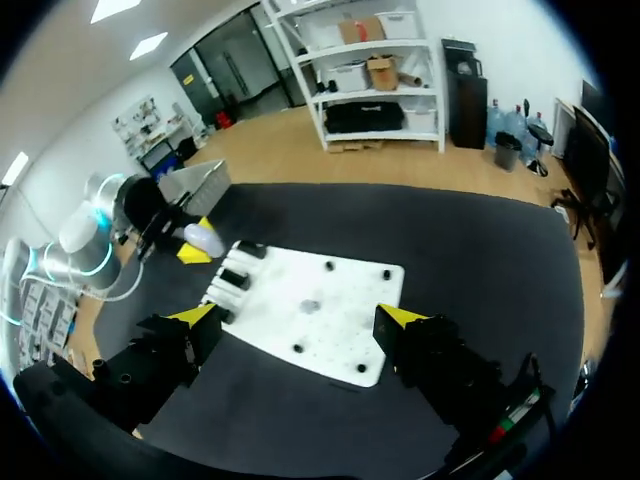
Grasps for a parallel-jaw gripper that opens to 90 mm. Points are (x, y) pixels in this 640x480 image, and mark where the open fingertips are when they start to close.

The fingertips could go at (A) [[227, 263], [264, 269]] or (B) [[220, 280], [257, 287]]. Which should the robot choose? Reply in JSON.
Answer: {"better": "B", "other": "misses"}

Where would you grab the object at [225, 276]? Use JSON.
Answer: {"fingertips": [[232, 293], [243, 271]]}

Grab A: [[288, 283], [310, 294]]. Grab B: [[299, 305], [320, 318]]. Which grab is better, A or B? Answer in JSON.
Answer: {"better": "B", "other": "misses"}

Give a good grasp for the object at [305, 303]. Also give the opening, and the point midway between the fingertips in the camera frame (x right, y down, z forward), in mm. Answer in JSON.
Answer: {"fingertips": [[302, 320], [319, 295]], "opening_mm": 39, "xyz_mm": [6, 95, 258]}

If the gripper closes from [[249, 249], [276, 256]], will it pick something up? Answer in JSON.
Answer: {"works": false, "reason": "finger_hits_object"}

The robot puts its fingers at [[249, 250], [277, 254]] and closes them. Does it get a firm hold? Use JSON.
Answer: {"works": false, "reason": "finger_hits_object"}

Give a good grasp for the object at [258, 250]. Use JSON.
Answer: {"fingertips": [[249, 262], [260, 242]]}

